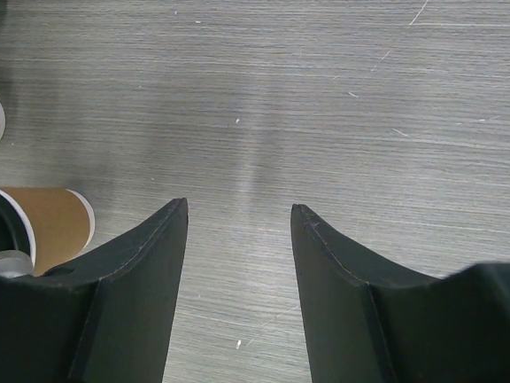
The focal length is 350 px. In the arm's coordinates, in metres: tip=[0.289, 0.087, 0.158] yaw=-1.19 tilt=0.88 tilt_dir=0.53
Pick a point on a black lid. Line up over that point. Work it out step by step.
Black lid: at (5, 228)
Going straight down, the gripper lands at: (271, 190)
Offset right in the image ≈ -0.155 m
Offset up in the image ≈ -0.020 m
Image right, in the arm's axes = (cos(yaw), sin(yaw)) = (cos(-1.19), sin(-1.19)) = (0.372, -0.928)
Image up, in the arm's axes = (-sin(yaw), cos(yaw)) = (0.928, 0.372)
Move = offset right × image right + offset up × image up = -0.155 × (0.372, -0.928) + (-0.020) × (0.928, 0.372) = (-0.076, 0.136) m
Target = tip + move = (0.289, 0.087) + (-0.076, 0.136) = (0.213, 0.223) m
Distance to move = √((-0.076)² + 0.136²) = 0.156 m
Lined up before moving (within 0.02 m)? 0.156 ≥ 0.02, so no
